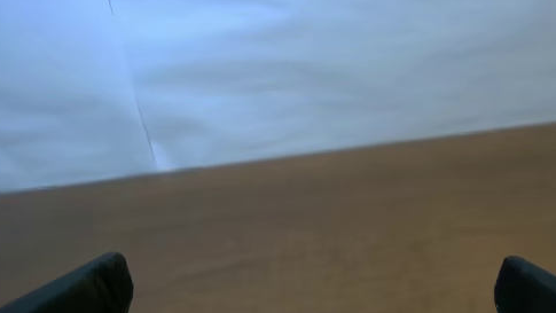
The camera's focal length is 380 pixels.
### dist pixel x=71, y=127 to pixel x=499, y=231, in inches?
Straight line: 26.2 inches.

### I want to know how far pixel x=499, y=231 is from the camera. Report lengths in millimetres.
Depth: 413 millimetres.

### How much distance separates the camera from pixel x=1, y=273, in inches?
Roughly 19.4 inches from the viewpoint.

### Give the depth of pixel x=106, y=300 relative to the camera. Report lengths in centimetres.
Close to 9.1 centimetres.

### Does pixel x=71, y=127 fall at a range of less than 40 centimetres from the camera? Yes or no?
no

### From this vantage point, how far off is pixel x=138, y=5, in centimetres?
It's 57.4 centimetres away.

